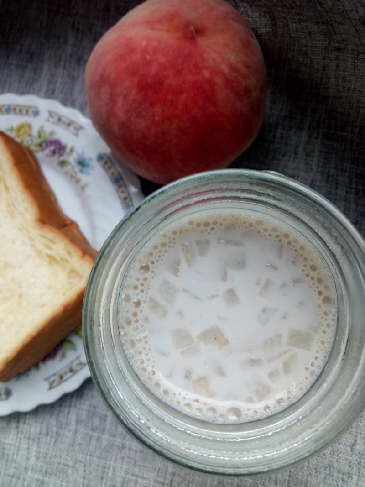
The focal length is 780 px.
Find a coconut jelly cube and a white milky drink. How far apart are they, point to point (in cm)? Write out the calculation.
Coconut jelly cube: at (213, 338), depth: about 22.1 cm
White milky drink: at (227, 315), depth: about 22.2 cm
Difference across the image: about 0.8 cm
Depth difference = 22.2 - 22.1 = 0.1 cm
Straight-line distance = sqrt(difference across the image^2 + depth difference^2) = sqrt(0.8^2 + 0.1^2) = 0.8 cm
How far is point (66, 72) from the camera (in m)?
0.277
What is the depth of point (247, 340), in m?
0.221
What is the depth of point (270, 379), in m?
0.221
